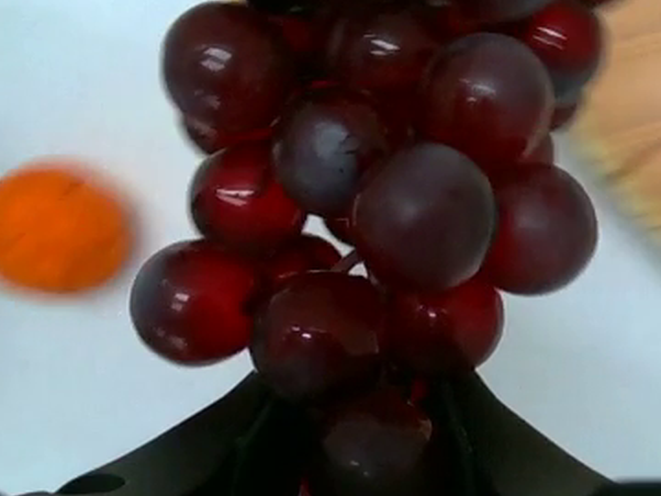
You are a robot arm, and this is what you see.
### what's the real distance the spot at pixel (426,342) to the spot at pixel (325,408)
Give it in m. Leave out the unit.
0.018

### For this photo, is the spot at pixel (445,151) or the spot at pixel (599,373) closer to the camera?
spot at pixel (445,151)

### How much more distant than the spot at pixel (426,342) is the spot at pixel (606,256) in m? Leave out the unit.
0.228

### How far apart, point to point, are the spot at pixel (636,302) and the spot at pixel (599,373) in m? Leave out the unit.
0.041

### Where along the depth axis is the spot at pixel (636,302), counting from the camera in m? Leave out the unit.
0.339

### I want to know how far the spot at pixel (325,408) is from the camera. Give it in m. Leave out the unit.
0.107

